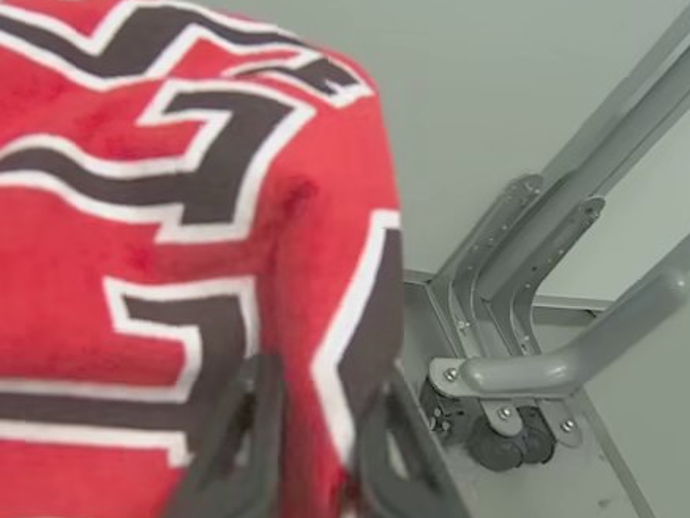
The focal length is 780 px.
**How distant is pixel x=618, y=408 from pixel x=545, y=261? Answer in mm.**
176 millimetres

**Can you tell how far pixel x=652, y=319 is from the camera? Answer in mm.**
733 millimetres

**Estimate the camera's range to pixel x=491, y=348. Answer in mm.**
835 millimetres

**I'm wondering how far pixel x=652, y=319 is from pixel x=446, y=193. Answer in mm.**
239 millimetres

**Find the distance between pixel x=446, y=193 and the camera. Answer in mm.**
817 millimetres

**i need the depth for pixel x=618, y=408
Answer in mm.**
775 millimetres

**Camera distance of pixel x=545, y=261? Answer in mm.**
853 millimetres

**What's the camera's distance to pixel x=569, y=199? Answer in mm.**
816 millimetres

